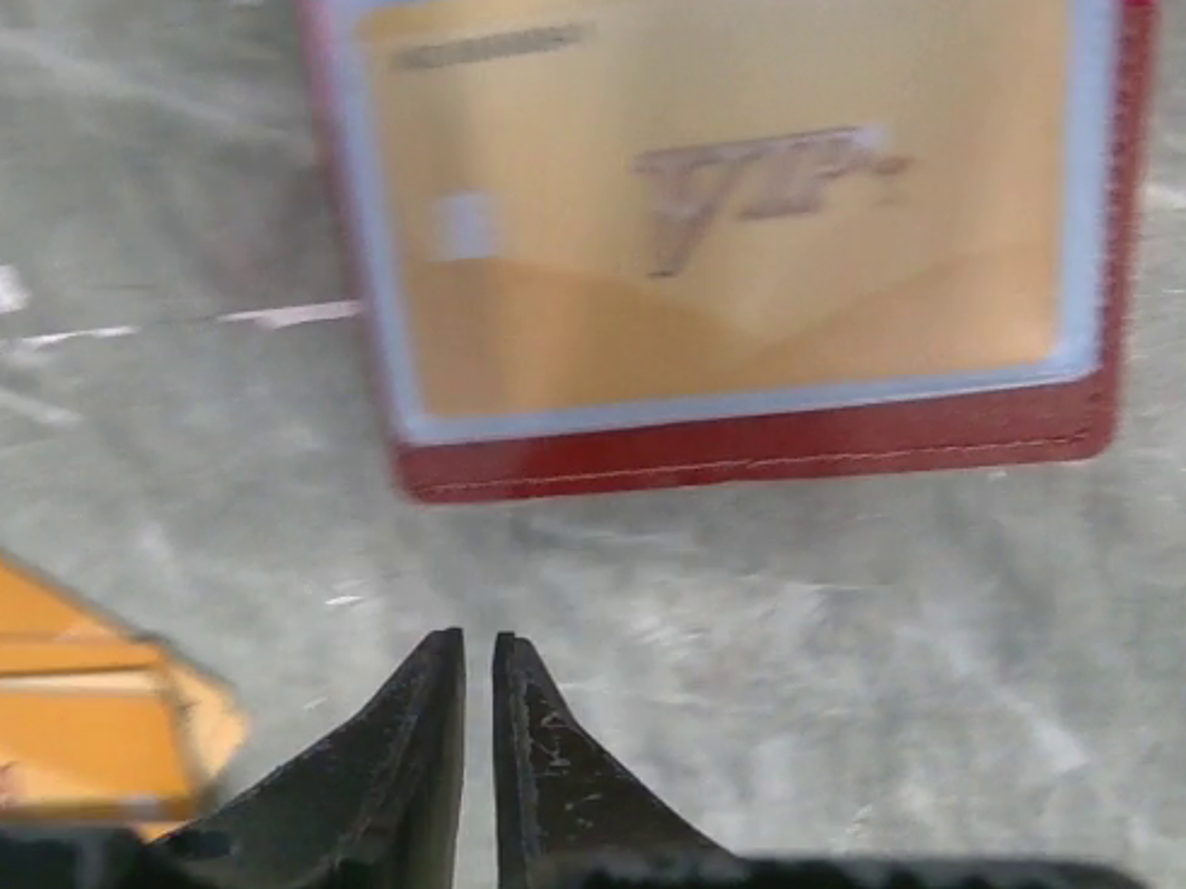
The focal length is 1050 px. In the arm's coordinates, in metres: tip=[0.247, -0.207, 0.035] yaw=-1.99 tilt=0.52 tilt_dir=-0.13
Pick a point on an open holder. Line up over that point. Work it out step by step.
Open holder: at (759, 445)
Spot straight below the gripper: (509, 586)
Gap right in the image ≈ 0.038 m
Gap up in the image ≈ 0.028 m
Image right, in the arm's axes = (cos(yaw), sin(yaw)) = (cos(-1.99), sin(-1.99)) = (-0.407, -0.913)
Image up, in the arm's axes = (-sin(yaw), cos(yaw)) = (0.913, -0.407)
Move = gap right × image right + gap up × image up = 0.038 × (-0.407, -0.913) + 0.028 × (0.913, -0.407) = (0.010, -0.046) m
Target = tip + move = (0.247, -0.207) + (0.010, -0.046) = (0.257, -0.253) m
Distance to move = √(0.010² + (-0.046)²) = 0.047 m
Already lined up (within 0.02 m)? 0.047 ≥ 0.02, so no
